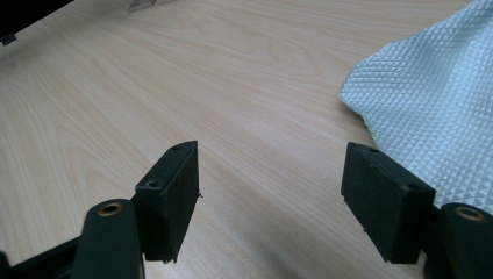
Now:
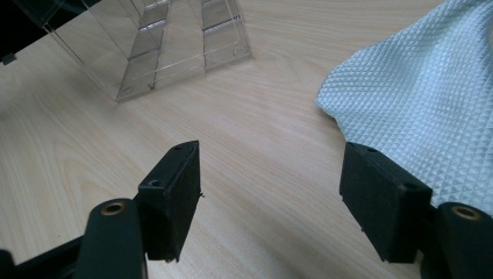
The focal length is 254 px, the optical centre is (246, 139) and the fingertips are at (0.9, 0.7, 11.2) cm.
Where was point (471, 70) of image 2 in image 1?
out of view
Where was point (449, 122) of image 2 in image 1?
[490, 125]
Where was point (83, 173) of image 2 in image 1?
[87, 163]
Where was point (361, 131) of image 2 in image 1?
[389, 131]
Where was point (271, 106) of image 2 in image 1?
[289, 99]
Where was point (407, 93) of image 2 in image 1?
[439, 92]
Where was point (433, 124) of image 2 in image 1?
[470, 127]
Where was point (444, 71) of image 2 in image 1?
[482, 69]
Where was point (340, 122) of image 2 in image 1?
[367, 120]
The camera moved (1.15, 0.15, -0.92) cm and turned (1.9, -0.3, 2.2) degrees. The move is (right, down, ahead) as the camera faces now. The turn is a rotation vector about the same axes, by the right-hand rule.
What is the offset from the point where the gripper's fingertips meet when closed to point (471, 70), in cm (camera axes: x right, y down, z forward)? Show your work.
Match in image 1: out of view, so can't triangulate
Estimated depth ≈ 13.3 cm
Right of the camera = (x - centre x) * depth / focal length = (471 - 246) * 13.3 / 254 = 11.8 cm
Down from the camera = (y - centre y) * depth / focal length = (70 - 139) * 13.3 / 254 = -3.6 cm
From the fingertips = (right, down, depth) - fingertips = (11.8, -3.6, 13.3) - (0.9, 0.7, 11.2) = (10.9, -4.3, 2.1) cm
Is that point where the fingertips would close? no
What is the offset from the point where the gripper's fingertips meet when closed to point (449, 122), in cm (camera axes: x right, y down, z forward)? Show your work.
Match in image 1: (490, 125)
Lens distortion: small
With the camera's turn undone = (490, 125) rotated by (-1.9, 0.3, -2.2) degrees = (492, 124)
Shift in x = 492 - 449 = 43 px
Pixels from centre = 492 - 246 = 246 px
Depth = (focal length * move right - pixels from centre * move ahead) / shift = (254 * 1.15 - 246 * (-0.92)) / 43 = (292.1 - (-226.32)) / 43 = 518.42 / 43 = 12.1 cm
Right of the camera = (x - centre x) * depth / focal length = (449 - 246) * 12.1 / 254 = 9.7 cm
Down from the camera = (y - centre y) * depth / focal length = (122 - 139) * 12.1 / 254 = -0.8 cm
From the fingertips = (right, down, depth) - fingertips = (9.7, -0.8, 12.1) - (0.9, 0.7, 11.2) = (8.8, -1.5, 0.9) cm
Is that point where the fingertips would close? no
